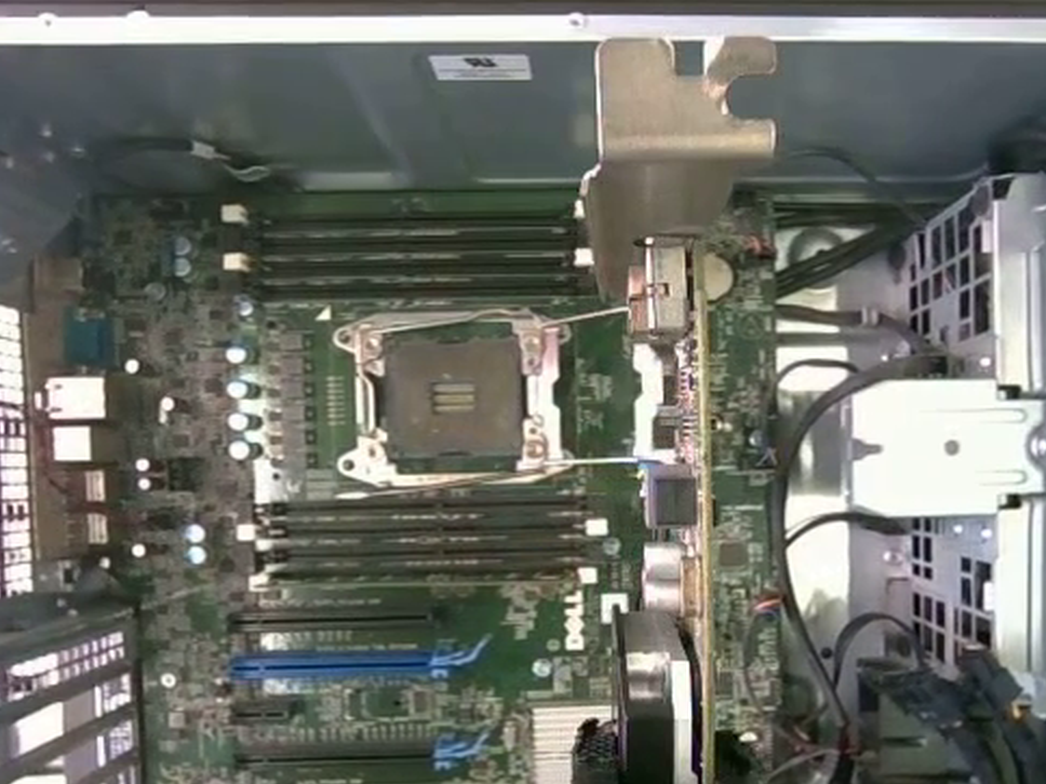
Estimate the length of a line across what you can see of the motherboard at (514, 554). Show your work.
Physical size ≈ 29.4 cm
Endpoints: (100, 561), (770, 550)
Apparent size = √((770 − 100)² + (561 − 550)²) = 670 px
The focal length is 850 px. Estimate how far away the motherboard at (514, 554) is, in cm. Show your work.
Depth = focal length × physical size ÷ apparent size = 850 × 29.4 ÷ 670 = 37.3 cm
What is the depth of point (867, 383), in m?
0.310
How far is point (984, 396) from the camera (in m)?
0.302
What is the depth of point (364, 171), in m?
0.357
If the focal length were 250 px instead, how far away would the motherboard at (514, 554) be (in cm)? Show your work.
Depth = focal length × physical size ÷ apparent size = 250 × 29.4 ÷ 670 = 11.0 cm
